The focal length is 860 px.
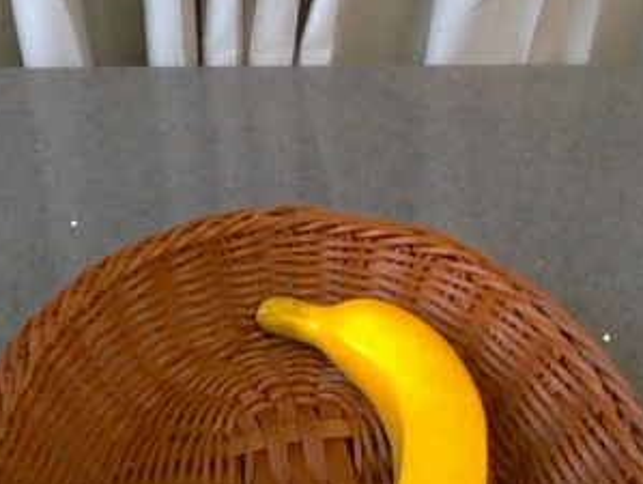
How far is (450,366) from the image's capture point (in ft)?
1.14

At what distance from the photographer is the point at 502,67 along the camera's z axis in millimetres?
663

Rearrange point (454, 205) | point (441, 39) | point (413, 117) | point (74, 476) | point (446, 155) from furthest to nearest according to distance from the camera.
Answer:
1. point (441, 39)
2. point (413, 117)
3. point (446, 155)
4. point (454, 205)
5. point (74, 476)

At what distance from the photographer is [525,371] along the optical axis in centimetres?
35.5

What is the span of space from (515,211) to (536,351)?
0.18m

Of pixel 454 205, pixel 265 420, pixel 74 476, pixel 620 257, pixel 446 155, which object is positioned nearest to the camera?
pixel 74 476

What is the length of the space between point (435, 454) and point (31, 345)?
157 mm

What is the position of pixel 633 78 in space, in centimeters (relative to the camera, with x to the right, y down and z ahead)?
(23.3, -12.4, 65.6)

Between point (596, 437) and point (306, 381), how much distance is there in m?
0.12

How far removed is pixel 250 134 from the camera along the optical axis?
578mm

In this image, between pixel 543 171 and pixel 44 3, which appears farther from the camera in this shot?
pixel 44 3

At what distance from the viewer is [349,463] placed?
354 millimetres

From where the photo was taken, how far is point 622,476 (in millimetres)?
307

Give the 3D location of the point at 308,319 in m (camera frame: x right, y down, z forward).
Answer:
(-0.006, 0.033, 0.381)

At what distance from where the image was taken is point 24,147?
557 millimetres

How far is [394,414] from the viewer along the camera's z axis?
339 mm

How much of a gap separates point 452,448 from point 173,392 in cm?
12.8

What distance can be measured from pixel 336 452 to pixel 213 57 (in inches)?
15.01

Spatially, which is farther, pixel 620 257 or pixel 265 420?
pixel 620 257

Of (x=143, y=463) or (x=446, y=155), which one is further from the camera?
(x=446, y=155)

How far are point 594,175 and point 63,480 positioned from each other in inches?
14.70

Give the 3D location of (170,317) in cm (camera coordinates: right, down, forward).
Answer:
(-6.8, 3.3, 38.3)

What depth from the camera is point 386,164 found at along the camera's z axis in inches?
21.80
